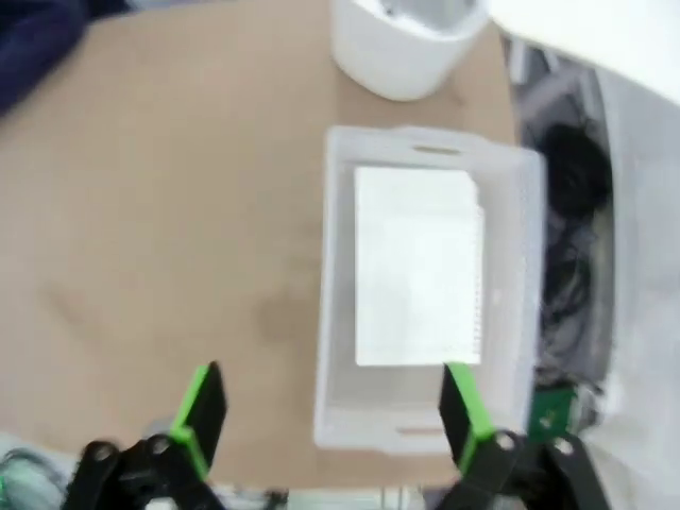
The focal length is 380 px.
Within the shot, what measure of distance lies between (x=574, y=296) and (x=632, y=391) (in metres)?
0.465

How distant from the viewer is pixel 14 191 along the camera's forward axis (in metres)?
0.368

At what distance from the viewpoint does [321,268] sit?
0.400 meters

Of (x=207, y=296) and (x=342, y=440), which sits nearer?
(x=342, y=440)

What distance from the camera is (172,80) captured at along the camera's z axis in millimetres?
385

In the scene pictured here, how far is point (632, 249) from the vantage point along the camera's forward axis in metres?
1.231

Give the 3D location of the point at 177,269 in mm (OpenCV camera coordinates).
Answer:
(-174, 6, 388)

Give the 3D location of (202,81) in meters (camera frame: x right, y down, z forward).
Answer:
(-0.158, -0.209, 0.388)

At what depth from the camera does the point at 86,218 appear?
379 mm

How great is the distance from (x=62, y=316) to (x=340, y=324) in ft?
1.100

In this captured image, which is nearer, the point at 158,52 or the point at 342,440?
the point at 342,440

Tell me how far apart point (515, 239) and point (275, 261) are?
0.254 meters

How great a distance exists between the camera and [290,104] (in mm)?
396

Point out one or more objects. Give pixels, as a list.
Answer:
- white mesh basket (425, 149)

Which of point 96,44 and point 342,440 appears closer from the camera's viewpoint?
point 342,440

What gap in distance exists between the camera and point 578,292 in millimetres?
1317

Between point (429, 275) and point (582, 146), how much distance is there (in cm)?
132.1

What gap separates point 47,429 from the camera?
14.68 inches
